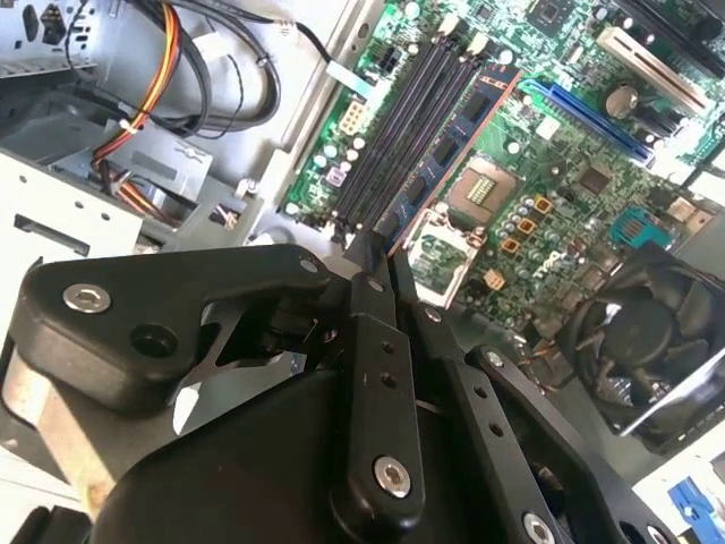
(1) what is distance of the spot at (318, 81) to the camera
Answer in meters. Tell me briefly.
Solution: Along the camera's viewing axis, the spot at (318, 81) is 0.298 meters out.
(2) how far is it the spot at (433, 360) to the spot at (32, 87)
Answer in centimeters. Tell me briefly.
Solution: Measured in 3D, the distance from the spot at (433, 360) to the spot at (32, 87) is 25.2 centimeters.
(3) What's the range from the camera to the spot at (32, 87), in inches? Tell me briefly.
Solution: From where the picture was taken, the spot at (32, 87) is about 9.0 inches away.
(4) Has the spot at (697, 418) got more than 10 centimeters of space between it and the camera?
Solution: yes
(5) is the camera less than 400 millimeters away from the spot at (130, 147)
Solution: yes
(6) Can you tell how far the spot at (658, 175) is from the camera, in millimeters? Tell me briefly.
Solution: From where the picture was taken, the spot at (658, 175) is about 319 millimeters away.
